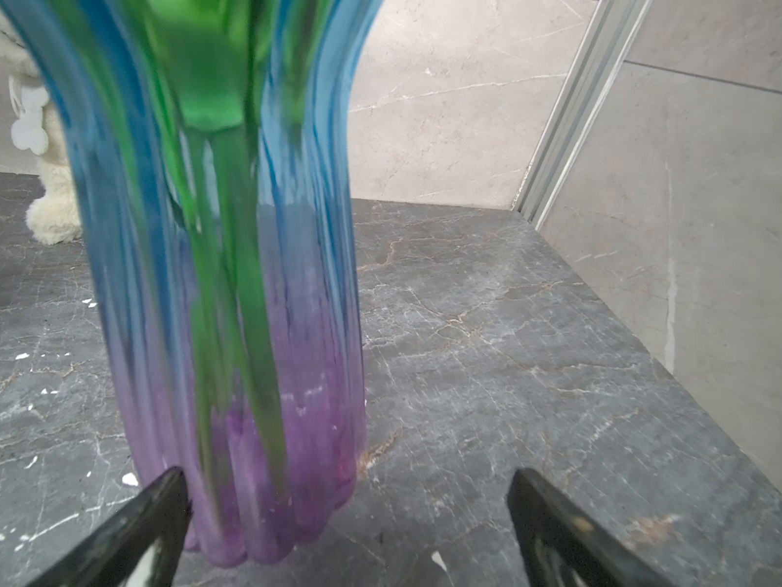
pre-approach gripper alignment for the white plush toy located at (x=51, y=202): Left: 10.6 inches and up: 1.0 inches
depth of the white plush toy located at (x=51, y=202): 11.4 inches
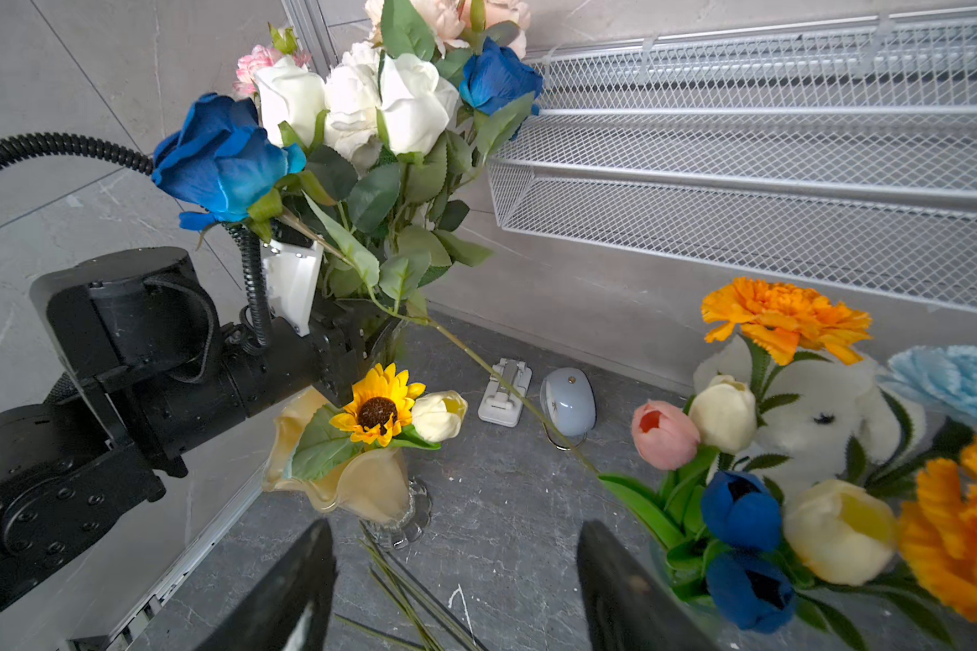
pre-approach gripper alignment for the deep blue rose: Left: 4.4 inches and up: 3.0 inches
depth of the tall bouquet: 8.5 inches
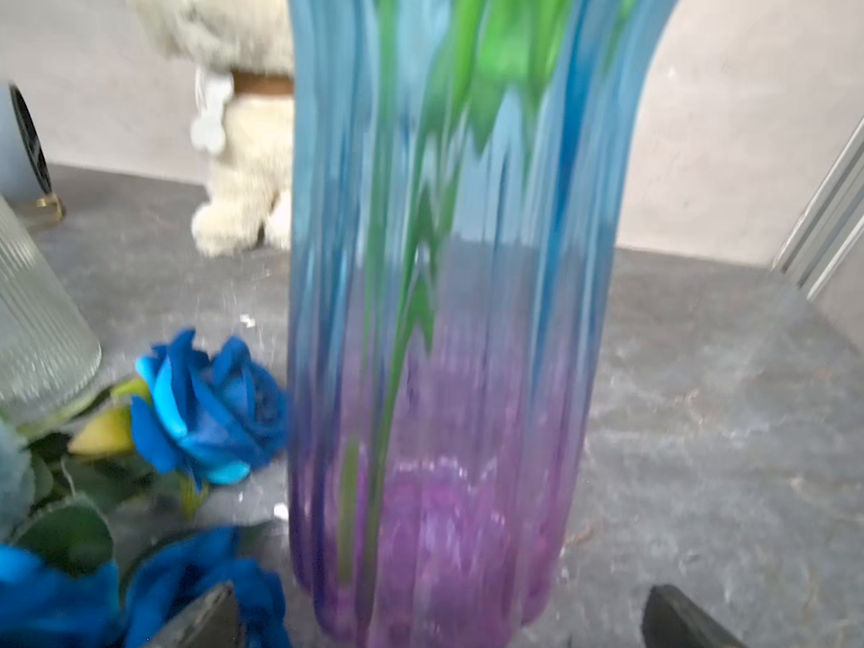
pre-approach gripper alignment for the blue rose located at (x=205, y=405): Left: 3.8 inches and up: 0.1 inches
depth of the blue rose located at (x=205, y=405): 6.4 inches
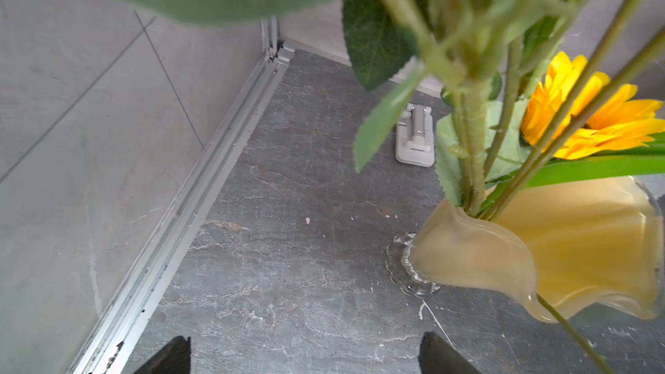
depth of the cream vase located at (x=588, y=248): 7.6 inches
